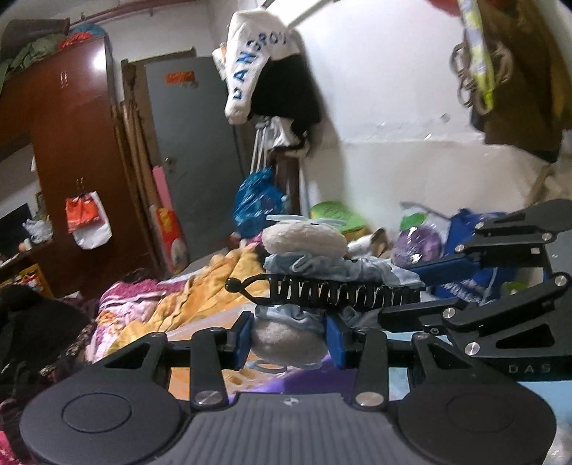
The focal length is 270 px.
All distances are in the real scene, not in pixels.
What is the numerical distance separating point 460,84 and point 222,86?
7.769 feet

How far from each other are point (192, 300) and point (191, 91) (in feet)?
6.714

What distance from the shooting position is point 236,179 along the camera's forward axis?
2.659 meters

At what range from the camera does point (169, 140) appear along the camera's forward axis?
2234 millimetres

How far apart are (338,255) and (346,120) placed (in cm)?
112.1

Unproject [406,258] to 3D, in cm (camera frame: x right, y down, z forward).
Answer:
(42.3, 8.6, 88.7)

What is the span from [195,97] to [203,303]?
6.744 feet

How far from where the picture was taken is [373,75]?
35.22 inches

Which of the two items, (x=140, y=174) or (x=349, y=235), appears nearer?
(x=349, y=235)

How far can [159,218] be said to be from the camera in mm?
2254

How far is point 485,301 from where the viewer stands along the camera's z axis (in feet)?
1.785

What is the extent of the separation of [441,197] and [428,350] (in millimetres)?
888

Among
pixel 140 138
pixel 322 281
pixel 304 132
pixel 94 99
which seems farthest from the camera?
pixel 140 138

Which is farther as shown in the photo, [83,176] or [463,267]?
[83,176]

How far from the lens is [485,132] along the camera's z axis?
0.418m

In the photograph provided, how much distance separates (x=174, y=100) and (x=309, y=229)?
8.403 ft

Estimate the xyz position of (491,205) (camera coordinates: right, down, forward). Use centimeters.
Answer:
(61.2, -9.4, 64.5)

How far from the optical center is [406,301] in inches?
6.00

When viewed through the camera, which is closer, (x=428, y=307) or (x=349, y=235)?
(x=428, y=307)

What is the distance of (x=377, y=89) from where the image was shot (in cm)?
90.6

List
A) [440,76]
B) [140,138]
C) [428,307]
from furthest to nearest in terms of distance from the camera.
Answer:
[140,138], [440,76], [428,307]

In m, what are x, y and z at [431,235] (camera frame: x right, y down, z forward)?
(0.495, 0.004, 0.838)

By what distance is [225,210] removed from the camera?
265.8cm
